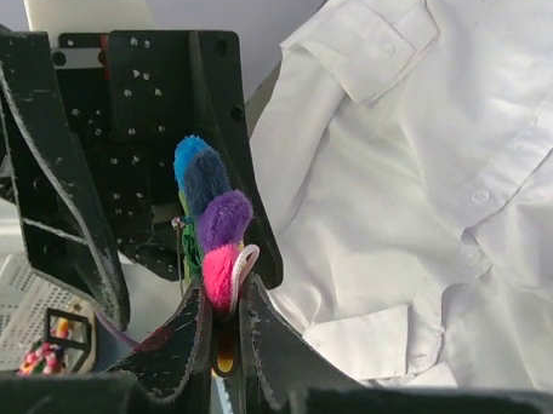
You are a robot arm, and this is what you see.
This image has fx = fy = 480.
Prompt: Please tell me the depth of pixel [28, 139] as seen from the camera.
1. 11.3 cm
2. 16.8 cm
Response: 2. 16.8 cm

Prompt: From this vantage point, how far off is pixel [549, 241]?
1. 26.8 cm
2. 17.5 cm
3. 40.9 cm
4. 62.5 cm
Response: 1. 26.8 cm

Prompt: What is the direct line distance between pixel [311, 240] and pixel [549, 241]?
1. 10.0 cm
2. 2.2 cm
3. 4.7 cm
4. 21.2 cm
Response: 4. 21.2 cm

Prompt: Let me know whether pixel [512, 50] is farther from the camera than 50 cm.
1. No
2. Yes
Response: 1. No

